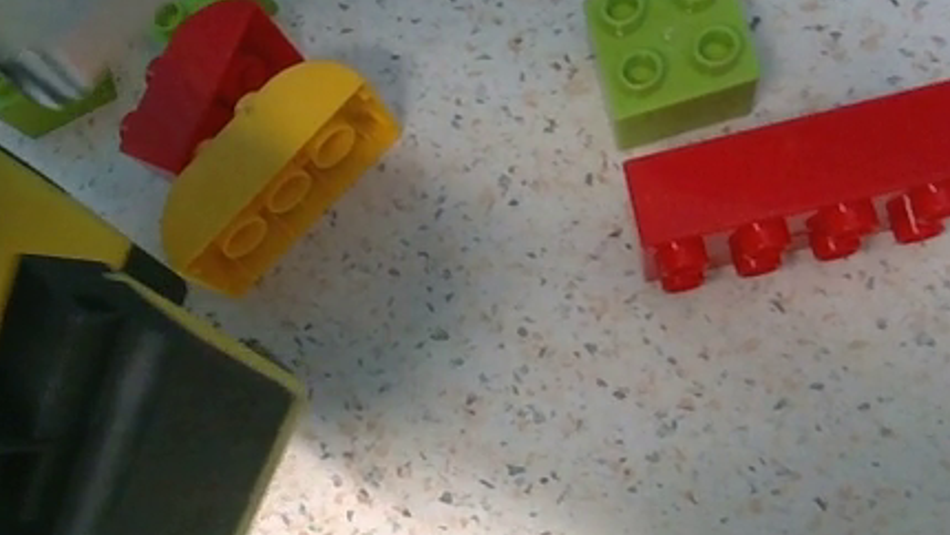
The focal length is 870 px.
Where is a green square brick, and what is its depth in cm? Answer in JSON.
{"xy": [674, 43], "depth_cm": 19.0}
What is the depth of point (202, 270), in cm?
21.4
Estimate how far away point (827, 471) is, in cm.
18.3
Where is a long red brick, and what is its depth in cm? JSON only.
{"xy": [807, 182], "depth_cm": 16.5}
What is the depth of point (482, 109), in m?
0.222
